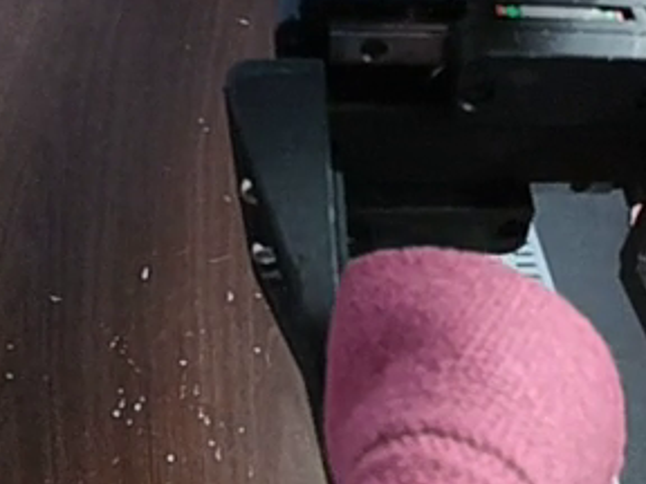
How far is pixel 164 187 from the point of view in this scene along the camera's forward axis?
594 mm

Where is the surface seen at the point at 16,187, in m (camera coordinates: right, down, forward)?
(-0.245, -0.038, 0.573)

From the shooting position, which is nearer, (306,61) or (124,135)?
(306,61)

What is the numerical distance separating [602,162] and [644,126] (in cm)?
1.7

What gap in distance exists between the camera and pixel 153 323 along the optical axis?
1.711ft

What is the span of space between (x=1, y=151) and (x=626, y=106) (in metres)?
0.551

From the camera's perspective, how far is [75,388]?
0.484 meters

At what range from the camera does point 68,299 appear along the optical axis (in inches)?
20.57

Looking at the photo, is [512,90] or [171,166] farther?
[171,166]

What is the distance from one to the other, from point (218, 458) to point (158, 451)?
1.53 inches

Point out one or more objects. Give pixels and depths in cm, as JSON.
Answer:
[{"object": "table", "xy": [68, 153], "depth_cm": 60.1}]

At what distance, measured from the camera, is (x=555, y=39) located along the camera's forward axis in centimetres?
14.8

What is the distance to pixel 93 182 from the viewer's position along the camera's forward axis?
587mm

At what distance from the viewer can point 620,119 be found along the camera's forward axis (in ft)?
0.517

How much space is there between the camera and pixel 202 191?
1.962 ft

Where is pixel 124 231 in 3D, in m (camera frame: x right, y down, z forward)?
(-0.151, -0.005, 0.563)

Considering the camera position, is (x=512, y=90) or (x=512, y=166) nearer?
(x=512, y=90)

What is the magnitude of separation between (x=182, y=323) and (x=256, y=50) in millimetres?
305
